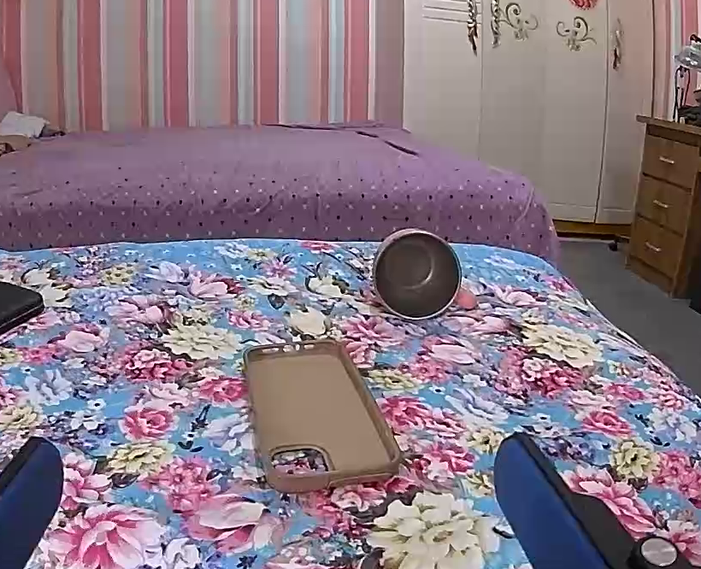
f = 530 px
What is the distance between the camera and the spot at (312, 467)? 28.0 centimetres.
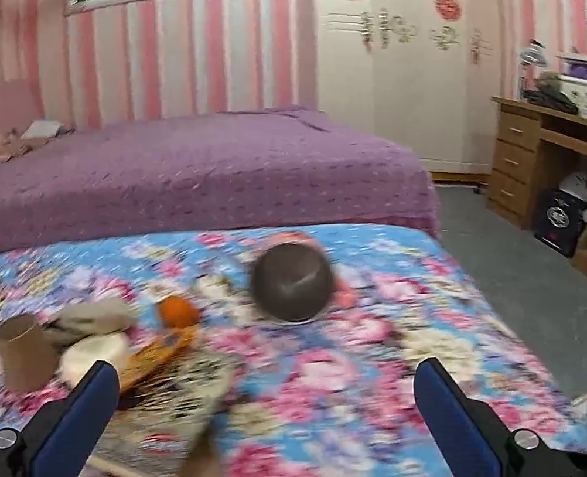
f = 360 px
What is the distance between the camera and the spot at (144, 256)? 40.1 centimetres.
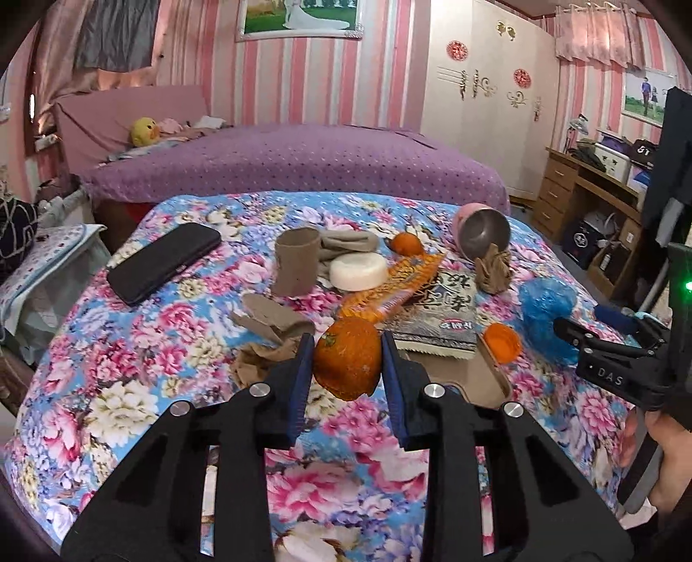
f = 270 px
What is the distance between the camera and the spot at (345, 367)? 9.8 centimetres.
